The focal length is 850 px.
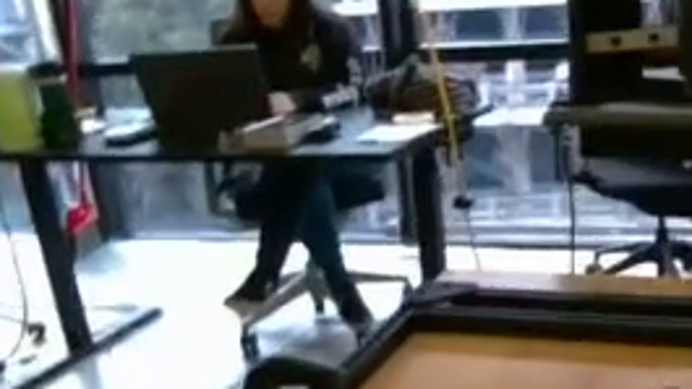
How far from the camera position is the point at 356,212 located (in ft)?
11.26

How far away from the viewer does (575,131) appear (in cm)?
115.9

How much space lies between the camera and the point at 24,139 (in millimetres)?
2827

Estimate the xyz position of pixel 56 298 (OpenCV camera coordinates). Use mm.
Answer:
(-1077, 414, 3536)

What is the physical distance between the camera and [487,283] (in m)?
0.90

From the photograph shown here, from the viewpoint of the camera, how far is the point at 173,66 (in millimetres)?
2755

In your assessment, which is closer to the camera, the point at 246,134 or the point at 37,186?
the point at 246,134

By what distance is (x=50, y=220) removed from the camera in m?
3.46

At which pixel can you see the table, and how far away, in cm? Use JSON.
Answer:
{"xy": [372, 139], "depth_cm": 235.8}

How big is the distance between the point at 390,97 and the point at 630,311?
2004 millimetres

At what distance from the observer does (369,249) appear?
11.386 ft

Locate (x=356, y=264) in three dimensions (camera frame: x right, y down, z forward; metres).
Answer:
(0.052, 0.279, 3.380)

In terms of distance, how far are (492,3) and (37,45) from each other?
7.079ft

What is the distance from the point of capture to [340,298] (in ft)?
10.29

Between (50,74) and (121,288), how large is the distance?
1399 millimetres

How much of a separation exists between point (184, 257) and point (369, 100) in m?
1.85
